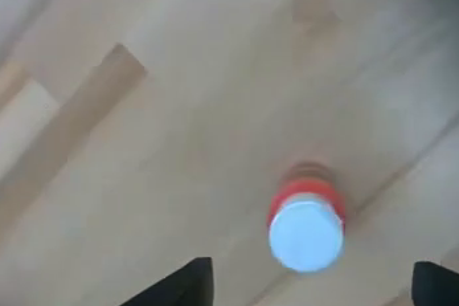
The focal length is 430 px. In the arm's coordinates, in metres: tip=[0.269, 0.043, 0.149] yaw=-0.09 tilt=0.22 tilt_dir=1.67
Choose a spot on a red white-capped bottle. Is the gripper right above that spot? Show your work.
Red white-capped bottle: at (307, 231)
Going straight down, the gripper lands at: (309, 239)
Error right in the picture ≈ 0.000 m
Error up in the picture ≈ 0.003 m
Picture right, in the arm's axes = (cos(yaw), sin(yaw)) = (cos(-0.09), sin(-0.09)) = (0.996, -0.090)
Picture up, in the arm's axes = (-sin(yaw), cos(yaw)) = (0.090, 0.996)
Move = error right × picture right + error up × picture up = 0.000 × (0.996, -0.090) + 0.003 × (0.090, 0.996) = (0.000, 0.003) m
Goal = tip + move = (0.269, 0.043) + (0.000, 0.003) = (0.269, 0.046) m
Distance to move = √(0.000² + 0.003²) = 0.003 m
Lined up (within 0.02 m)? 0.003 < 0.02, so yes
